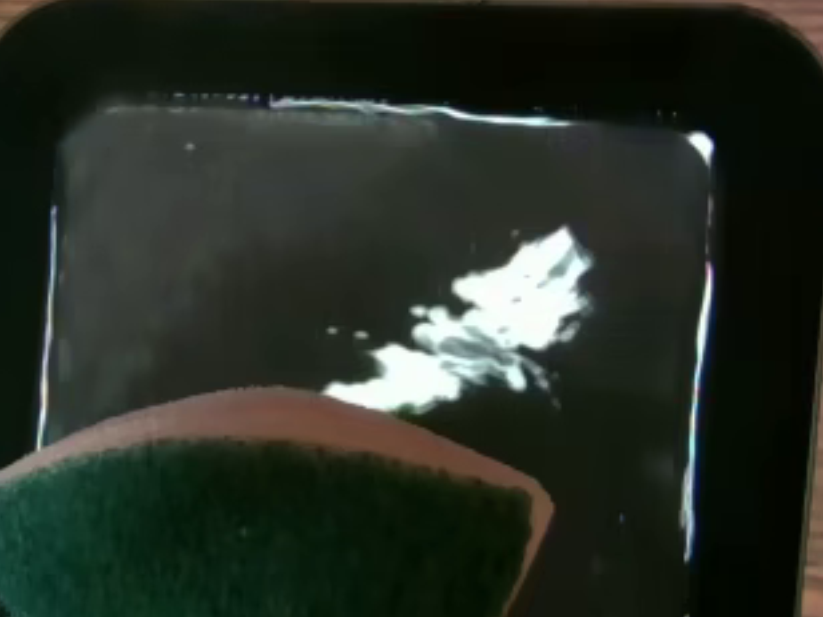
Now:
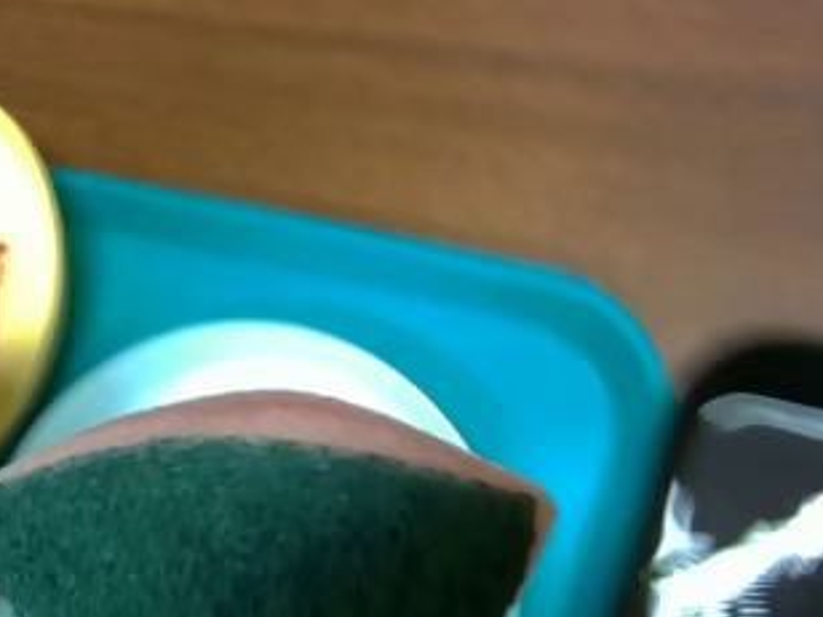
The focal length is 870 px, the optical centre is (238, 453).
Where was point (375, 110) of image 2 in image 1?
out of view
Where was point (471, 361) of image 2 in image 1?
out of view
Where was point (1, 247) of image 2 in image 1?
out of view
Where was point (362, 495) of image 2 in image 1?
moved
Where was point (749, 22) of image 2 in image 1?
out of view
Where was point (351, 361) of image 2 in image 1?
out of view
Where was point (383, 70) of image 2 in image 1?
out of view
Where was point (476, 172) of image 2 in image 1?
out of view
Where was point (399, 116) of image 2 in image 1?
out of view
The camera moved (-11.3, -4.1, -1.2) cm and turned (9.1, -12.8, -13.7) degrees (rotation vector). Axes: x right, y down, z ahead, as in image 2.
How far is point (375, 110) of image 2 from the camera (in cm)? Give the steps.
Match in image 1: out of view, so can't triangulate
Depth by eye ≈ 32.6 cm
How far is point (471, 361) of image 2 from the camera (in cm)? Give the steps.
Match in image 1: out of view, so can't triangulate
Depth by eye ≈ 29.0 cm
